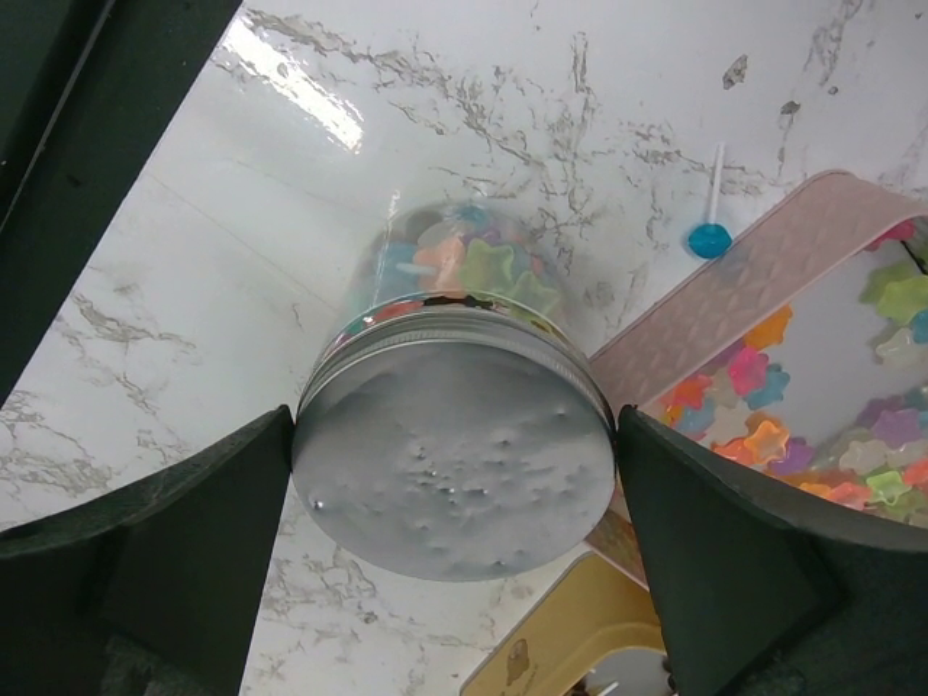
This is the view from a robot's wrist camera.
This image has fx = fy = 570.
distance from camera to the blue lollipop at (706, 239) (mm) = 217
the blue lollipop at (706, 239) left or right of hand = right
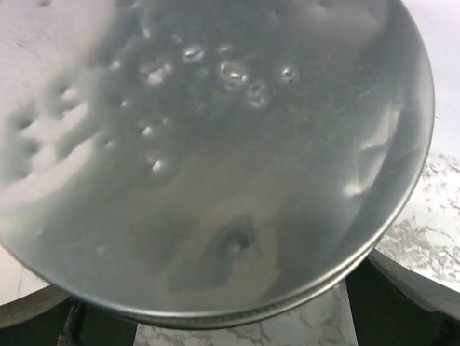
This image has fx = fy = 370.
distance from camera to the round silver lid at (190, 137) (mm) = 61
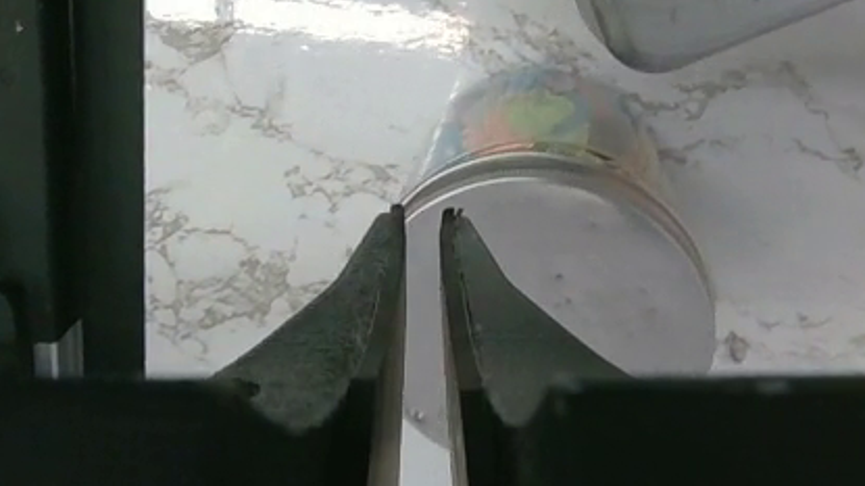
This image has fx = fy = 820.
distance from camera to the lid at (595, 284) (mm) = 186
